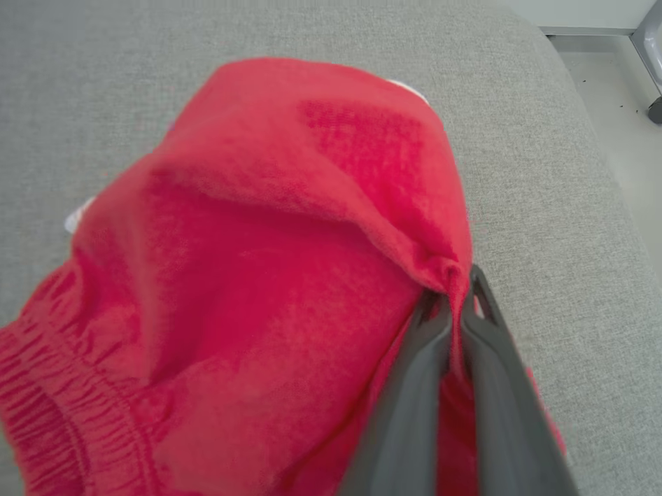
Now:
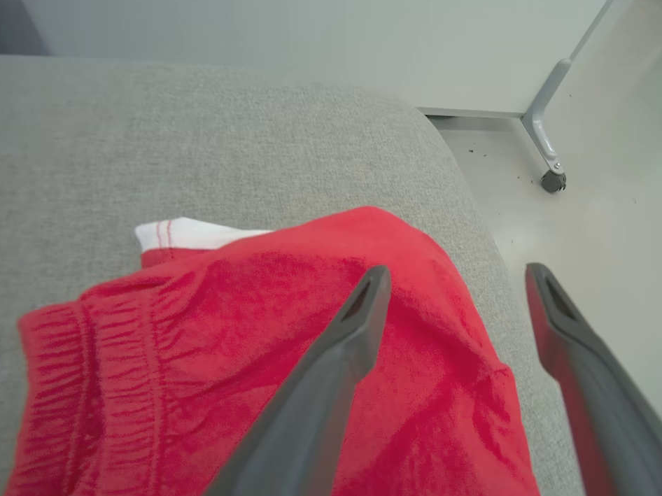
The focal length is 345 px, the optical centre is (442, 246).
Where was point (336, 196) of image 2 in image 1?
[460, 113]
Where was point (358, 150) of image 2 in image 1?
[478, 64]
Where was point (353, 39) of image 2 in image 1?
out of view
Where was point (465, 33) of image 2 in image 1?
out of view
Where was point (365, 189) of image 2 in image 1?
[488, 106]
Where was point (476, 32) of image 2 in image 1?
out of view
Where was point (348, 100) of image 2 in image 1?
[464, 12]
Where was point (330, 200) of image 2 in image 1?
[455, 117]
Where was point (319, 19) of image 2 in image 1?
out of view
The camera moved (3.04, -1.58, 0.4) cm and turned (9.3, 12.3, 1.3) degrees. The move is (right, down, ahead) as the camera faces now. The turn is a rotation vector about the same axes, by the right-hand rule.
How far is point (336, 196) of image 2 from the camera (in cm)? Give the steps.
In image 1: (460, 113)
Lens distortion: small
With the camera's turn undone = (460, 113) rotated by (-9.3, -12.3, -1.3) degrees = (384, 173)
Shift in x = 384 - 336 = 48 px
Pixels from centre = 384 - 442 = -58 px
Depth = (focal length * move right - pixels from centre * move ahead) / shift = (345 * 3.04 - (-58) * 0.4) / 48 = (1048.8 - (-23.2)) / 48 = 1072 / 48 = 22.3 cm
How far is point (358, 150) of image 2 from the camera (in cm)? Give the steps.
In image 1: (478, 64)
Lens distortion: small
With the camera's turn undone = (478, 64) rotated by (-9.3, -12.3, -1.3) degrees = (400, 130)
Shift in x = 400 - 358 = 42 px
Pixels from centre = 400 - 442 = -42 px
Depth = (focal length * move right - pixels from centre * move ahead) / shift = (345 * 3.04 - (-42) * 0.4) / 42 = (1048.8 - (-16.8)) / 42 = 1065.6 / 42 = 25.4 cm
